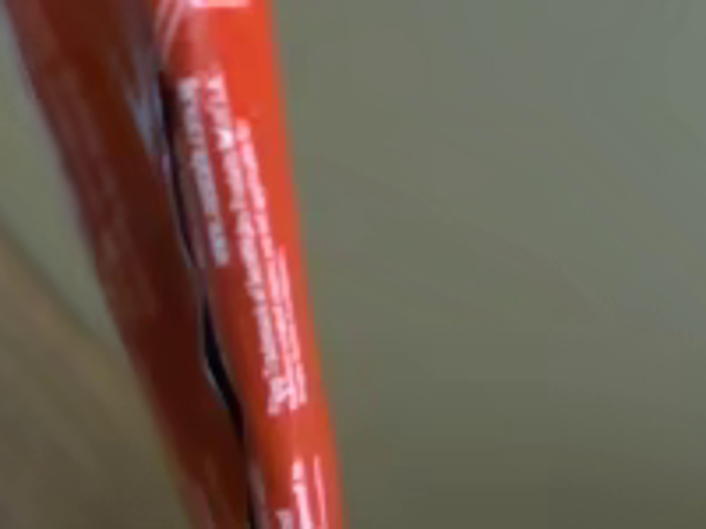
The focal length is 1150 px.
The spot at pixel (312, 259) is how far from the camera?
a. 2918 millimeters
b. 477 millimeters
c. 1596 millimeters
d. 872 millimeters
b
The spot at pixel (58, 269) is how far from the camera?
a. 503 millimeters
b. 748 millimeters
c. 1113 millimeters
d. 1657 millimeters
a
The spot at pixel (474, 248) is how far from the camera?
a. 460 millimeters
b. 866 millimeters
a
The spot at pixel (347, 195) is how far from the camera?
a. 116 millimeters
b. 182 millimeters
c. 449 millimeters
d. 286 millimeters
c
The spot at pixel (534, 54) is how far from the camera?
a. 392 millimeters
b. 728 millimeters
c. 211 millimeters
a
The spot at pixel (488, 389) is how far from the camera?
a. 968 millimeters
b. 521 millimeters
b
